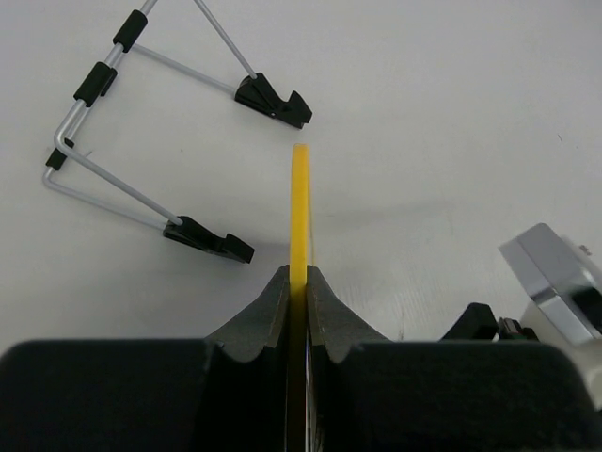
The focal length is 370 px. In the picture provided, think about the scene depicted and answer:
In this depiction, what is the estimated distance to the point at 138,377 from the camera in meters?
0.032

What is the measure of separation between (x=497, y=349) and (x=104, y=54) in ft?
1.298

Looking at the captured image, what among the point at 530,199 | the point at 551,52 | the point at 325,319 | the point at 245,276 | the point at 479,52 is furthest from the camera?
the point at 551,52

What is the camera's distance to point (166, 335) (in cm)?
28.7

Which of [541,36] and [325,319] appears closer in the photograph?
[325,319]

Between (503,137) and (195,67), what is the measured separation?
36.3 centimetres

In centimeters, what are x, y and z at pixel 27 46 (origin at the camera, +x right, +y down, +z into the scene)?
(-23.6, -15.9, 31.3)

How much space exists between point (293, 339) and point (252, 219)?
8.88 inches

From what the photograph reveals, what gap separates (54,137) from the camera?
0.948 ft

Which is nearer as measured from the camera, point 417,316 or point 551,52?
point 417,316

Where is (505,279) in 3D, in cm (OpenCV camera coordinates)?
(21.6, 5.0, 39.0)

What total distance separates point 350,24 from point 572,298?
0.389 m

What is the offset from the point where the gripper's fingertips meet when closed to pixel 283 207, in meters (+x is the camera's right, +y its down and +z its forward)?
(-0.016, -0.039, 0.191)

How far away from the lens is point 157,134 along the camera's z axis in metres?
0.325

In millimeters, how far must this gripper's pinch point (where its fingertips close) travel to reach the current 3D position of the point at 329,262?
193

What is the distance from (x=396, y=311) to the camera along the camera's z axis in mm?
346

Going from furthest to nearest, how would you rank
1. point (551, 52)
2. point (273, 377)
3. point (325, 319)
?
point (551, 52) → point (325, 319) → point (273, 377)

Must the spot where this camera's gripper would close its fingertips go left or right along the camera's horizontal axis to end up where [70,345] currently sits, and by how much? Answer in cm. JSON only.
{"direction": "left", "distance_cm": 2.0}

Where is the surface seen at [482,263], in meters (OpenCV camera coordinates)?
(0.190, 0.033, 0.388)

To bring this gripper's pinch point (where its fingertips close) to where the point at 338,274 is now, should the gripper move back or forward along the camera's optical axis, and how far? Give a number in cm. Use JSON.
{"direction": "forward", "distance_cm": 19.0}

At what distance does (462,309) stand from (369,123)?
0.700 ft

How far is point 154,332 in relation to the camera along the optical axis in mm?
285

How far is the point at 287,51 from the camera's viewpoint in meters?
0.388

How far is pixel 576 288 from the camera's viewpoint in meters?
0.142

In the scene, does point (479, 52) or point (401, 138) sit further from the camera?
point (479, 52)

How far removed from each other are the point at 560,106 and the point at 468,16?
0.173 m

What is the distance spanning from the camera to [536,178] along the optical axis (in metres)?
0.443
